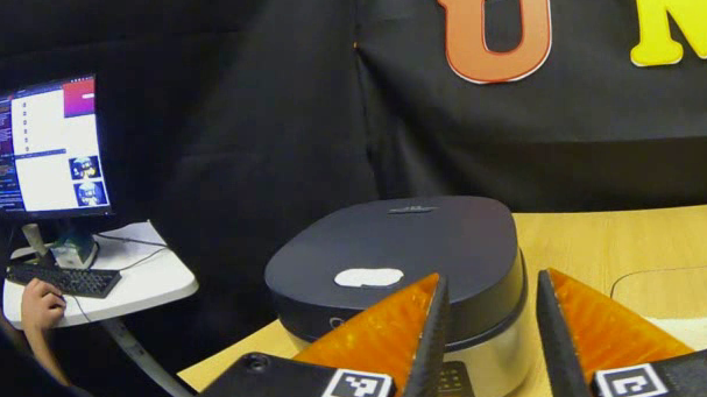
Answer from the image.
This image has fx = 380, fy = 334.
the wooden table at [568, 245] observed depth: 585 millimeters
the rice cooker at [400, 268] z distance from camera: 273 millimeters
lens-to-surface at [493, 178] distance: 871 millimeters
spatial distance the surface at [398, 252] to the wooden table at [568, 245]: 447 millimeters
